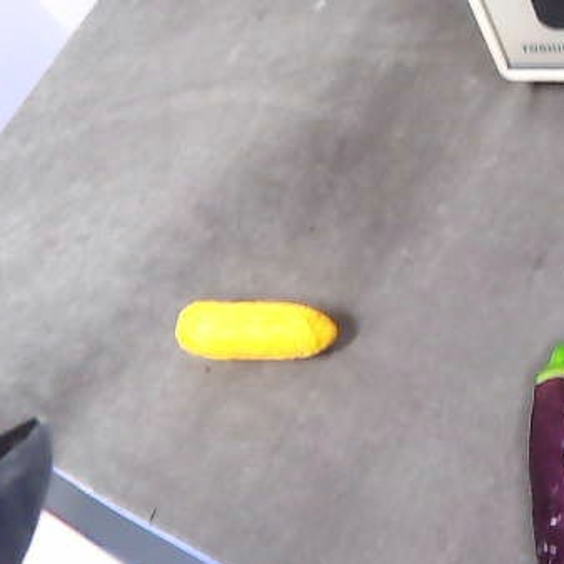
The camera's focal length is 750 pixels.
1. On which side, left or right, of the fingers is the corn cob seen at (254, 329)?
left
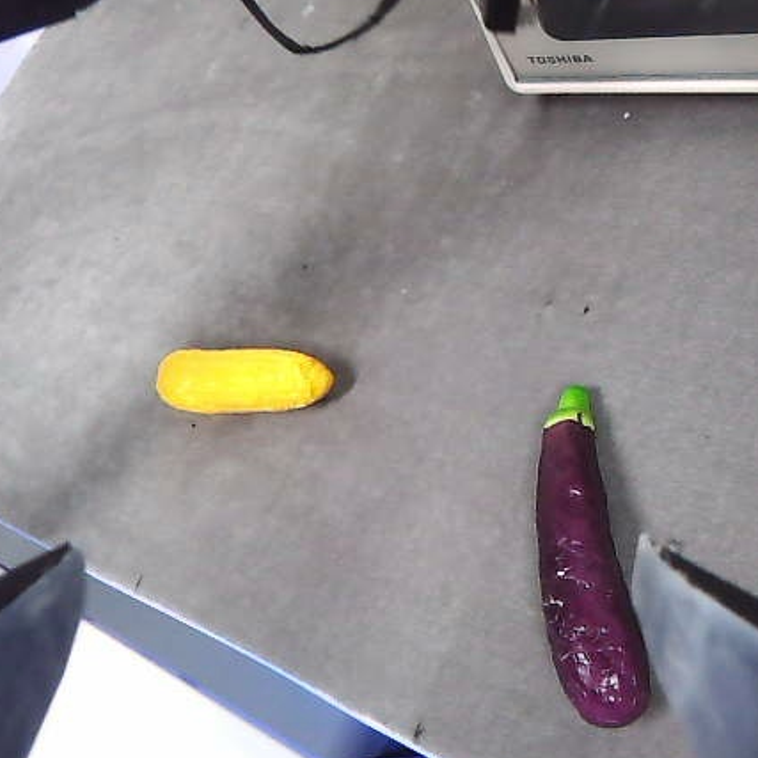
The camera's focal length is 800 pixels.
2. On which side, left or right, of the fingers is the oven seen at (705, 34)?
right
